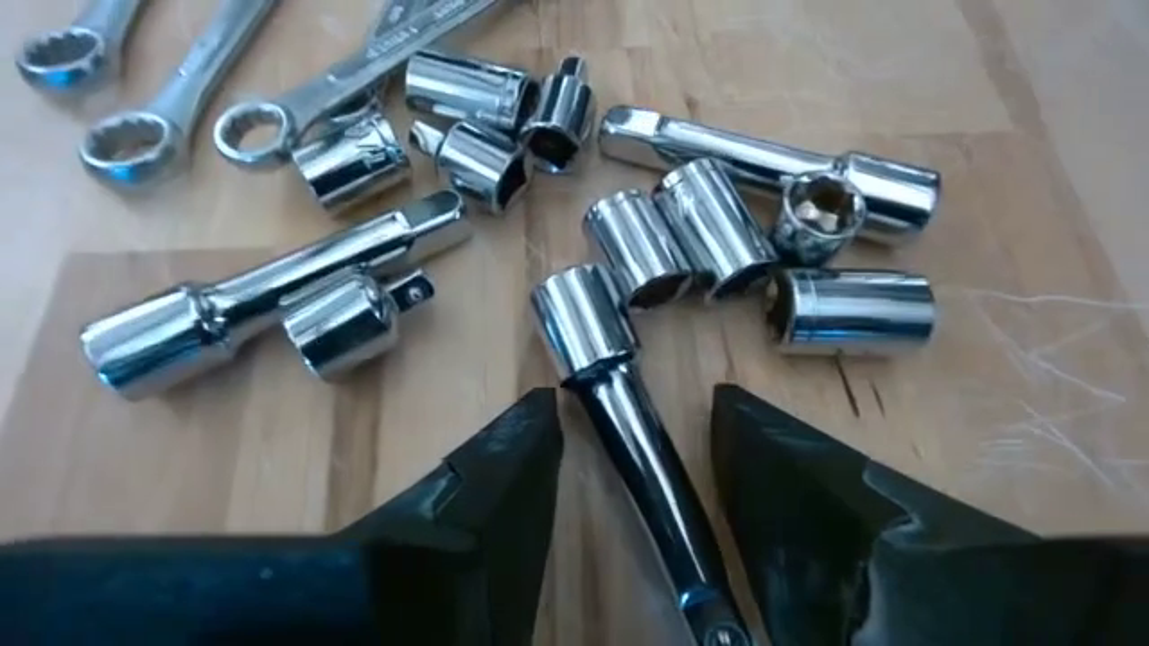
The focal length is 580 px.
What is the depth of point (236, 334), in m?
0.099
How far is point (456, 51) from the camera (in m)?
0.134
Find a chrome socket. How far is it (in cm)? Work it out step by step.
Position in the image: (720, 234)
Edge pixels: (680, 166), (748, 289)
Apparent size = √((748 − 680)² + (289 − 166)²) = 141 px
Physical size ≈ 2.7 cm
Depth = focal length × physical size / apparent size = 580 × 2.7 / 141 = 11.1 cm
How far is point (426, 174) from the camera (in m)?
0.121
